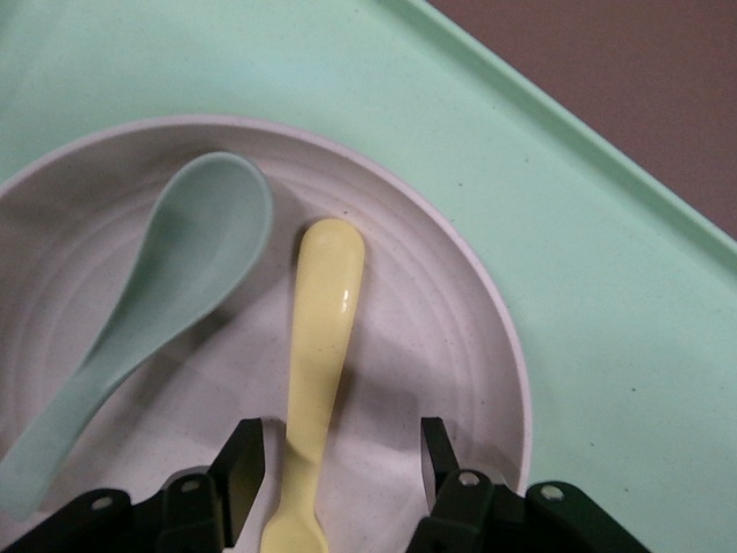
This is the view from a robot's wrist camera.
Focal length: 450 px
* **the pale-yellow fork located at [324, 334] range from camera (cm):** 15
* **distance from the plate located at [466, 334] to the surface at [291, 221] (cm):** 7
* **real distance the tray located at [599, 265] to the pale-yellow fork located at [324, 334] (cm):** 10
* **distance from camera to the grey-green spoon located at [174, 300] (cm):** 14
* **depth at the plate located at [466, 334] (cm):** 16
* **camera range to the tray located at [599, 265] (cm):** 16
